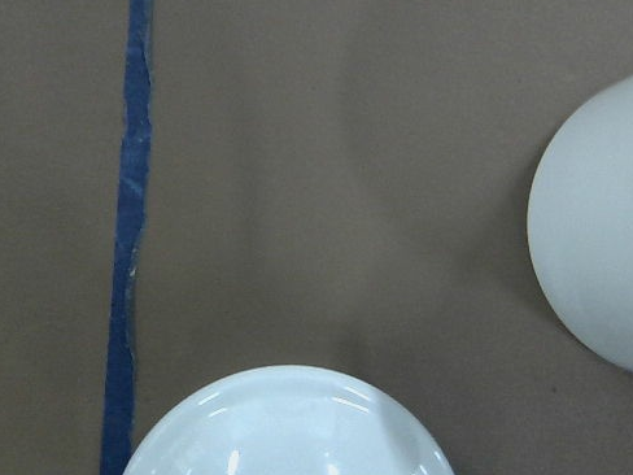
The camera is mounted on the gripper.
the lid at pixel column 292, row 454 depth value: 0.178 m
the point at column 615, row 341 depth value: 0.171 m
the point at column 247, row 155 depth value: 0.195 m
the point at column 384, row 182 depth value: 0.199 m
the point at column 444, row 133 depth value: 0.200 m
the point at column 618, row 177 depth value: 0.149 m
